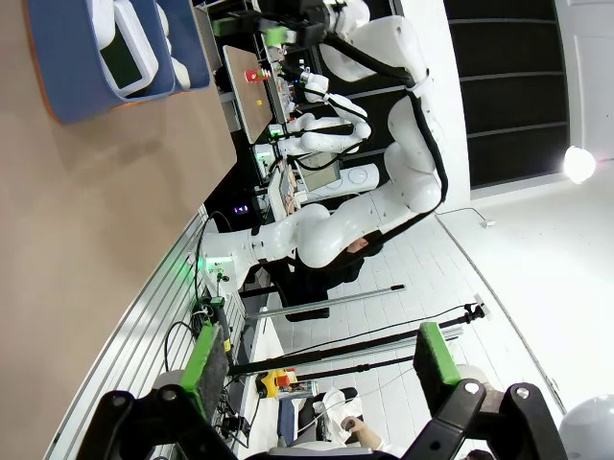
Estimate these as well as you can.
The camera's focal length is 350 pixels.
Question: how far away is the clock at (129, 53) from the camera in this shot
I need it in feet. Format: JSON
Answer: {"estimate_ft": 1.2}

Question: For this image, is the basket at (67, 91) less than 0.54 feet away from the camera? Format: JSON
Answer: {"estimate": false}

Question: I'd like the distance from the camera to the point at (487, 274). I need it in feet. Format: JSON
Answer: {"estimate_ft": 9.9}

Question: the point at (145, 165) further from lens than the point at (247, 130)
Format: JSON
Answer: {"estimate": false}

Question: For the log: distance between the point at (579, 360) and the clock at (129, 53) (feet)? Format: JSON
Answer: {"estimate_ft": 9.7}

Question: Determine the distance from the point at (565, 95) to the basket at (67, 91). I need it in feet. Format: JSON
Answer: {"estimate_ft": 18.1}

Question: Find the real distance, not the image one, between the point at (145, 165) and the point at (461, 245). I need it in feet. Format: JSON
Answer: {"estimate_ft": 11.8}

